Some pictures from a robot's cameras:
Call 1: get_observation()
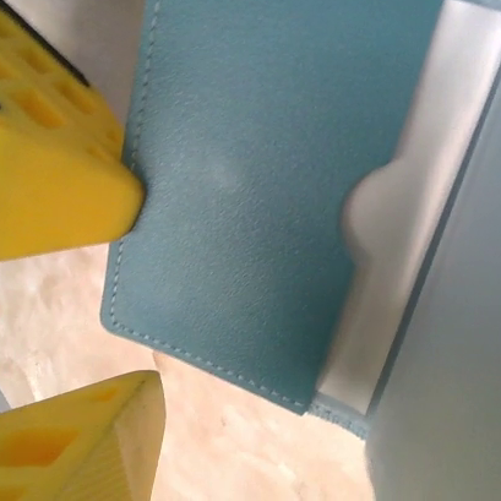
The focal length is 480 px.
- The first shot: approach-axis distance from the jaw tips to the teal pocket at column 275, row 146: 3 centimeters
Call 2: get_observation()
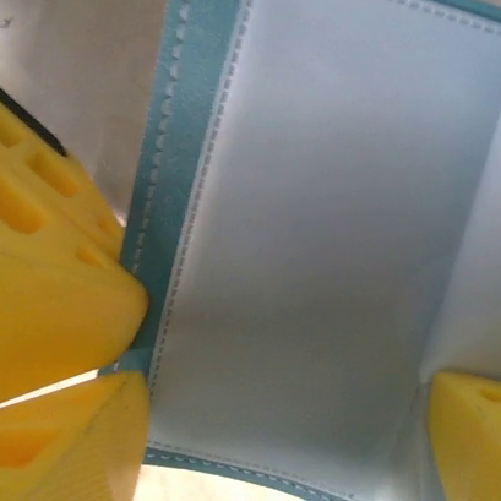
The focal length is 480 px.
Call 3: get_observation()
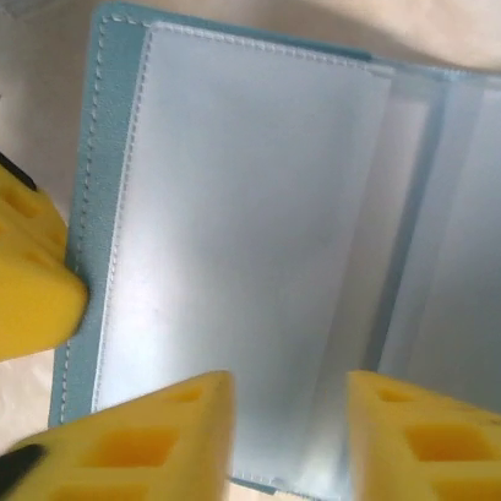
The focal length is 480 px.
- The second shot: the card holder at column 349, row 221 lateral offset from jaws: right 1 centimeter
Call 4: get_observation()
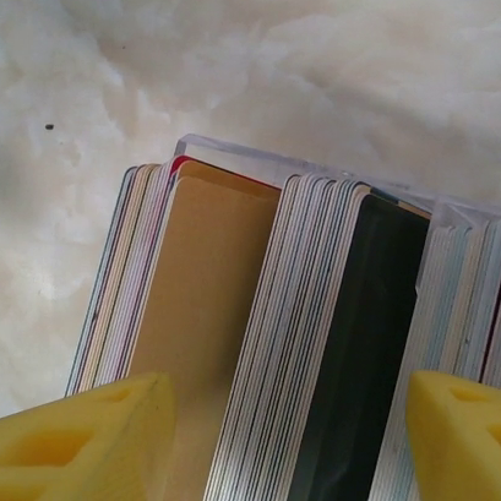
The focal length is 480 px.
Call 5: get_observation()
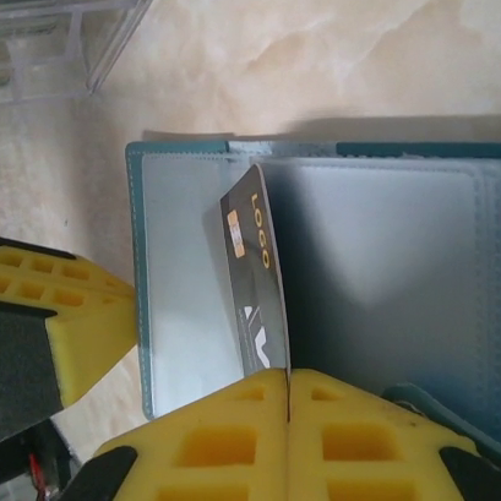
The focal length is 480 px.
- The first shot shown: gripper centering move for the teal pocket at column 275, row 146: left 0 centimeters, up 4 centimeters
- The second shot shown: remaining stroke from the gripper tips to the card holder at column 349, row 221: 1 centimeter
